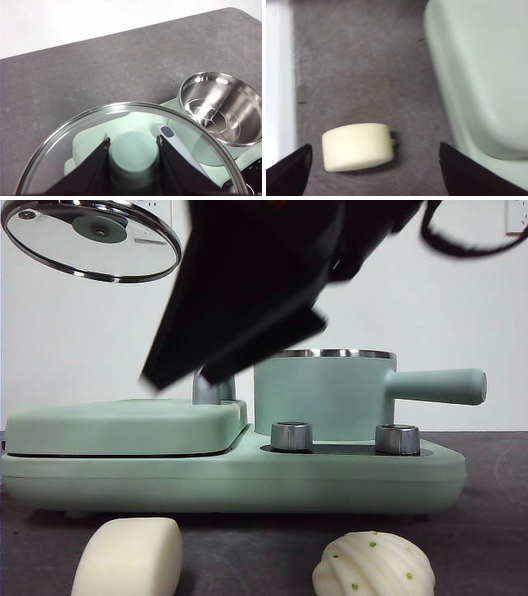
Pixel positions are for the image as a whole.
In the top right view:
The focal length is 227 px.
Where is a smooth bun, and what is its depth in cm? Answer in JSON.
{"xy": [357, 147], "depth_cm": 19.0}
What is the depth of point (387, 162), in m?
0.222
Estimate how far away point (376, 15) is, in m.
0.286
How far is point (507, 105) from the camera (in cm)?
15.1
